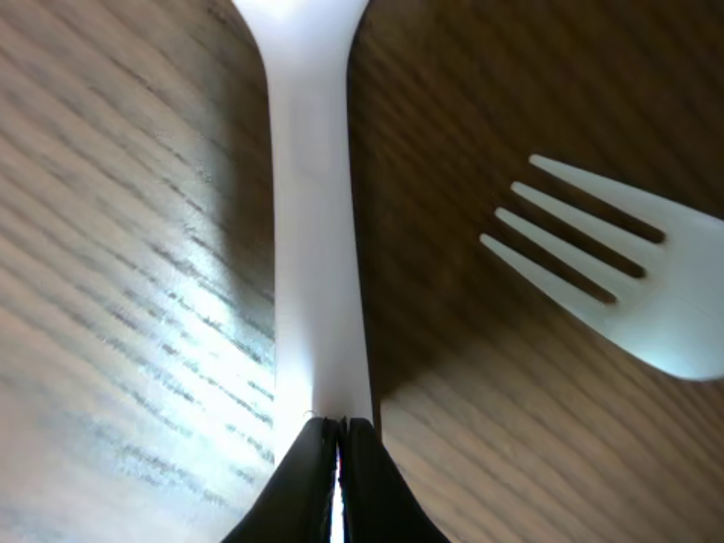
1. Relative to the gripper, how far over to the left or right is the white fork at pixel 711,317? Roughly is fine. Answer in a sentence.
The sideways correction needed to align the end effector with the white fork at pixel 711,317 is 3 in to the right.
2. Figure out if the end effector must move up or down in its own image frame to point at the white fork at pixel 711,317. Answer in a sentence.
To aim directly at the white fork at pixel 711,317, the end effector must shift, in its own camera frame, up.
